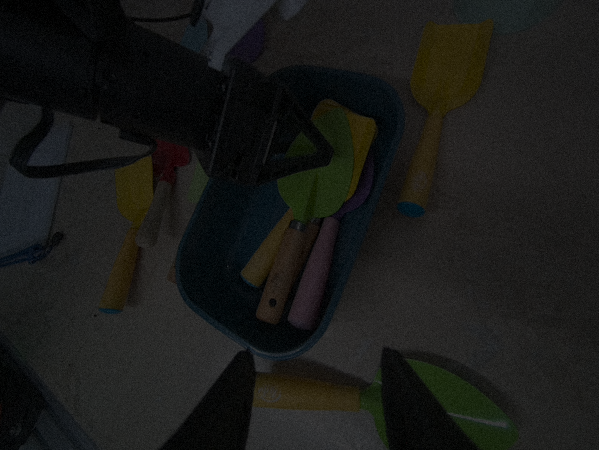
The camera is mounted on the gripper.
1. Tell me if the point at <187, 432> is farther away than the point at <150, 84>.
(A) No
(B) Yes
(A) No
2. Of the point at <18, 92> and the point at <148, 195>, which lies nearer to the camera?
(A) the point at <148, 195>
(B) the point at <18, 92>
(B) the point at <18, 92>
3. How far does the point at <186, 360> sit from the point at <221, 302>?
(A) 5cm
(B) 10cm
(B) 10cm
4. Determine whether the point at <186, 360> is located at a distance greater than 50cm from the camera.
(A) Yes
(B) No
(B) No
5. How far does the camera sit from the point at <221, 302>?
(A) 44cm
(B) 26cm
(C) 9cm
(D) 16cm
(B) 26cm
